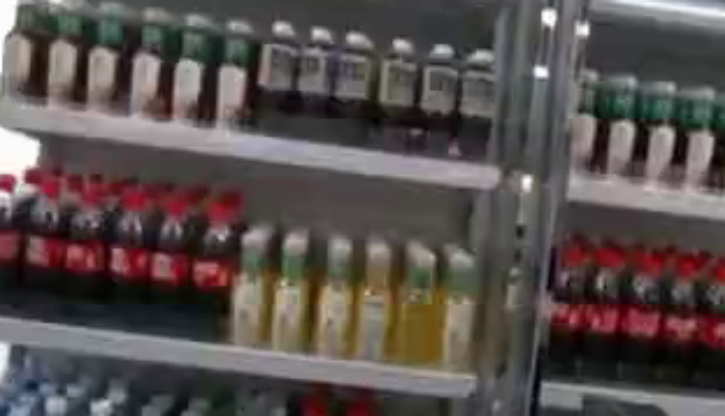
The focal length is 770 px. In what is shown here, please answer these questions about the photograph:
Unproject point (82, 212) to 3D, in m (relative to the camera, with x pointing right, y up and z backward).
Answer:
(-0.471, -0.008, -1.305)

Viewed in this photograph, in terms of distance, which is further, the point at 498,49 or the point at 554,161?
the point at 498,49

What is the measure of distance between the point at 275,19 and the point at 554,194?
2.336 feet

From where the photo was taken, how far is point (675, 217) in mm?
1599

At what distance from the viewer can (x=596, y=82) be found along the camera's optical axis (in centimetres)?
138.0

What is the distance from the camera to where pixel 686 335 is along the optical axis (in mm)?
1347

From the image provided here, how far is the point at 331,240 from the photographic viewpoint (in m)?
1.387

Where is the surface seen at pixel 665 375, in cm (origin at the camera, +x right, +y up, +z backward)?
(54.7, -30.2, -135.9)

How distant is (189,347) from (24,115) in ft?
1.570

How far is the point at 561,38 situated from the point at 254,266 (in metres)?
0.631

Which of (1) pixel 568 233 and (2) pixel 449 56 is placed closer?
(2) pixel 449 56

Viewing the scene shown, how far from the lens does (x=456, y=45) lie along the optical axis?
1557 millimetres

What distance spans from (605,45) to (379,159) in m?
0.590

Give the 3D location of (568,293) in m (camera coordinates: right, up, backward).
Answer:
(0.363, -0.152, -1.342)

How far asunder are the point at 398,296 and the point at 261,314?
0.784ft

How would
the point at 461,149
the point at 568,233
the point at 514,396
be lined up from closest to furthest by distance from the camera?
the point at 514,396 → the point at 461,149 → the point at 568,233

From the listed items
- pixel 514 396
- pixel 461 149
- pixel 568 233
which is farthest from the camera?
pixel 568 233

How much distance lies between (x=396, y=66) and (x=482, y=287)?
0.415 m

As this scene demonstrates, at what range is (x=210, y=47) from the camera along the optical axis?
1.345 m

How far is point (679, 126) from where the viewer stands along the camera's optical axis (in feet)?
4.573

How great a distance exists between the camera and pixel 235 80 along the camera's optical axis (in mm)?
1337

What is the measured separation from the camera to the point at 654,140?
1368 mm
